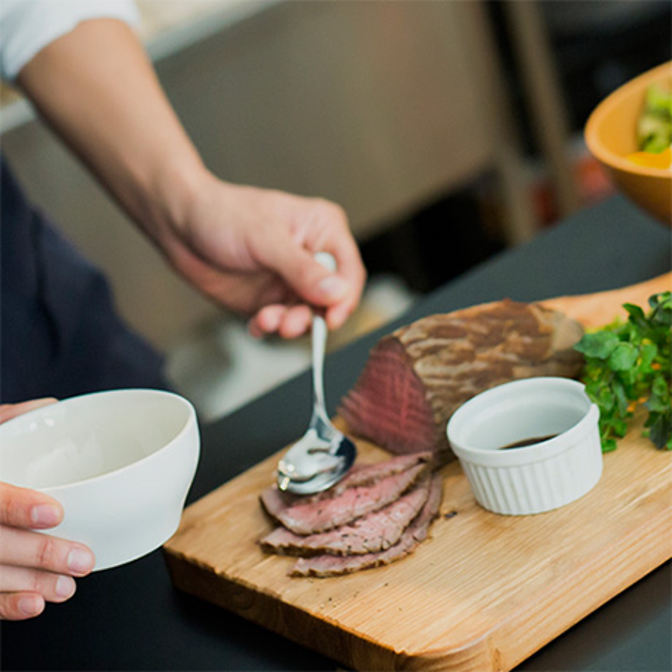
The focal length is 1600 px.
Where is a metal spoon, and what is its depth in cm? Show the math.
Pixel: (319, 437)
Edges: (313, 493), (327, 256)
Span in the image = √((327 - 313)² + (493 - 256)²) = 237 px
Actual span ≈ 14.2 cm
Distance = focal length · actual span / span in the image = 1600 · 14.2 / 237 = 95.9 cm
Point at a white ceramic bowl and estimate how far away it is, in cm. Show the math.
Pixel: (536, 460)
Edges: (455, 452), (598, 437)
Span in the image = √((598 - 455)² + (452 - 437)²) = 144 px
Actual span ≈ 7.8 cm
Distance = focal length · actual span / span in the image = 1600 · 7.8 / 144 = 86.7 cm
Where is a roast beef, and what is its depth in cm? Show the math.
Pixel: (453, 370)
Edges: (345, 420), (573, 320)
Span in the image = √((573 - 345)² + (420 - 320)²) = 249 px
Actual span ≈ 15.0 cm
Distance = focal length · actual span / span in the image = 1600 · 15.0 / 249 = 96.4 cm
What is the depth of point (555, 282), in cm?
114.9
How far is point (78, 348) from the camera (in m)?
1.187
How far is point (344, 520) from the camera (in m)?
0.891
